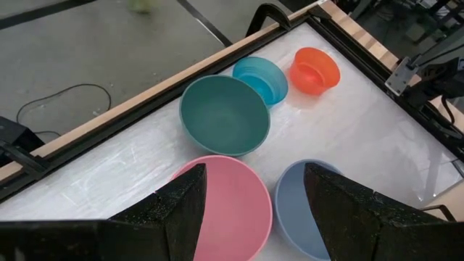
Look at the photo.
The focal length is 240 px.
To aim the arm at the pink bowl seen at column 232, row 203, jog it 1.4cm left and 17.5cm down.
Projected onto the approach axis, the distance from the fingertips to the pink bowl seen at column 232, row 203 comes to 21.4cm.
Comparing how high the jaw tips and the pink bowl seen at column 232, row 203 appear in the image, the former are higher.
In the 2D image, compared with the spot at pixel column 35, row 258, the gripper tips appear higher.
